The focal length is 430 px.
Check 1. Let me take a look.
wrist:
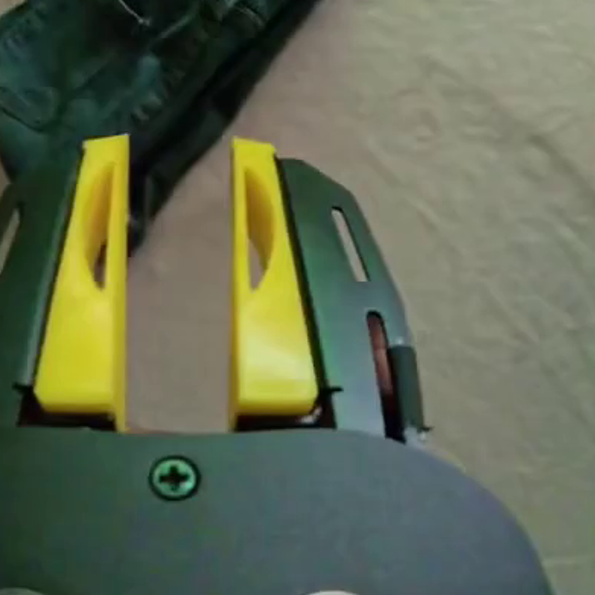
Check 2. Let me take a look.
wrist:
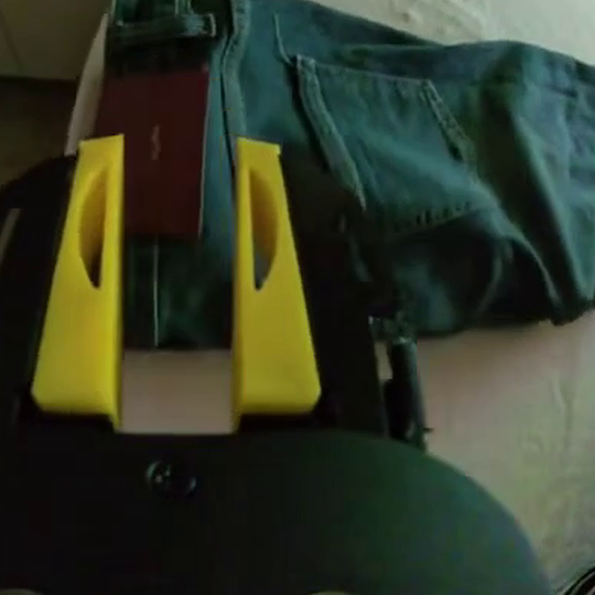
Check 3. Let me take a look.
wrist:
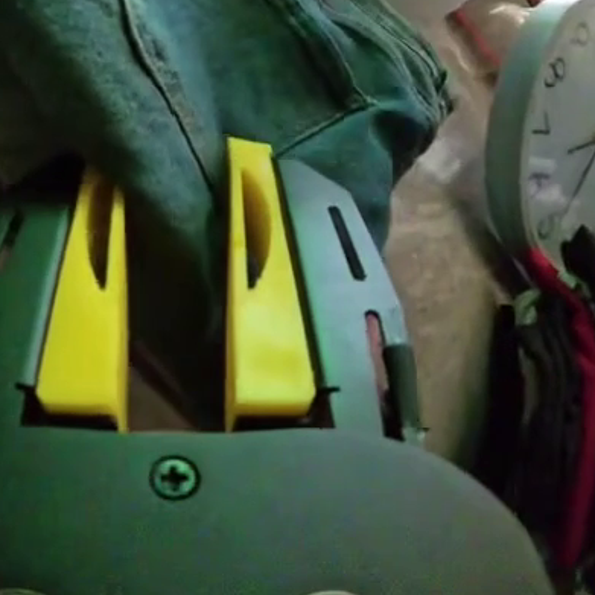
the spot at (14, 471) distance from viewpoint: 0.05 m
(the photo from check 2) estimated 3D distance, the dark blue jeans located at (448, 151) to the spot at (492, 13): 0.29 m
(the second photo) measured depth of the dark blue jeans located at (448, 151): 0.37 m
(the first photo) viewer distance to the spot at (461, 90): 0.28 m
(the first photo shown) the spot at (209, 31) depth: 0.28 m
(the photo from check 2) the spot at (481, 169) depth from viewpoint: 0.39 m
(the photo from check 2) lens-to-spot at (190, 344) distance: 0.28 m
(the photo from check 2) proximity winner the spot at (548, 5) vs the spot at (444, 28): The spot at (444, 28)
